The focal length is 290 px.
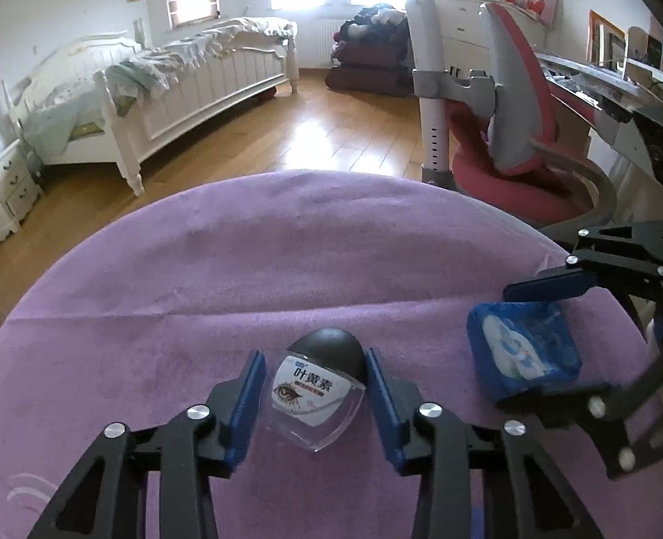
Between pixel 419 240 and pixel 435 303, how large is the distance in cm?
4.4

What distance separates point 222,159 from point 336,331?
4.980ft

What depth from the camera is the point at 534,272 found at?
0.156 metres

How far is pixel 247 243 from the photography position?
169mm

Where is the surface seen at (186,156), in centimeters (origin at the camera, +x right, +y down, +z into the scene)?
(-82.7, -66.7, 143.6)

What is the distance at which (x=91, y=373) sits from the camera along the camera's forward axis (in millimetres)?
109

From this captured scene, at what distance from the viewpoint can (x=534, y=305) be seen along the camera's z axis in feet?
0.425

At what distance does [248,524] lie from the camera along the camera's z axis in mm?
76

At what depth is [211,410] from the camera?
2.97 inches

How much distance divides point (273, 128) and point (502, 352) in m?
1.852

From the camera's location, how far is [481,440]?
0.222ft

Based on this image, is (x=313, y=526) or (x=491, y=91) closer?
(x=313, y=526)

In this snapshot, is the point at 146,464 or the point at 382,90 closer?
the point at 146,464

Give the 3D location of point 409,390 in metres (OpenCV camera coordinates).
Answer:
(0.027, 0.041, 0.091)

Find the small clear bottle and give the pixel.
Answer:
(316, 390)

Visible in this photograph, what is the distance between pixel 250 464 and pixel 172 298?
0.098 m

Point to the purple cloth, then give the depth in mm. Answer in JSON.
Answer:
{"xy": [133, 301], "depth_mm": 140}

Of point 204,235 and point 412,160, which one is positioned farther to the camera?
point 412,160

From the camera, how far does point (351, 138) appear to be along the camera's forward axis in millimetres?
1569
